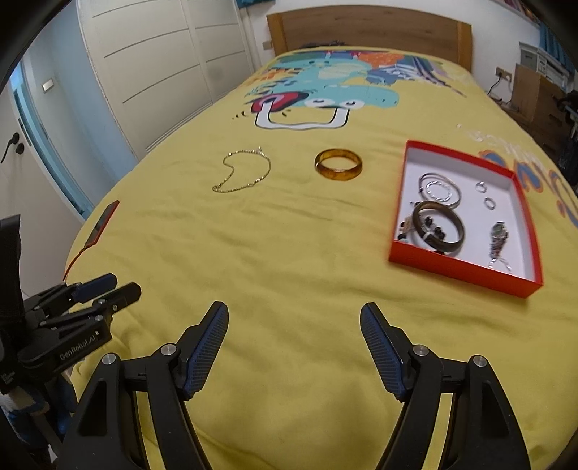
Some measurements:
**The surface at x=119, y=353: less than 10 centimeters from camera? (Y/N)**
N.

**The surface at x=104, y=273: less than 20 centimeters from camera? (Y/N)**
N.

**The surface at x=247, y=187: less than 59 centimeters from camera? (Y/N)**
Y.

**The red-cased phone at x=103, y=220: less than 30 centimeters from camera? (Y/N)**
N.

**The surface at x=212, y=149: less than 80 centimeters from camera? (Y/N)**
Y.

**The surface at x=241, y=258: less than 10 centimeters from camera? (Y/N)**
N.

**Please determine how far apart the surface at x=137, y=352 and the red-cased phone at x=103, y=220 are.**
44.9 centimeters.

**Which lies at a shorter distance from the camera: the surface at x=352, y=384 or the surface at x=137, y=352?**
The surface at x=352, y=384.

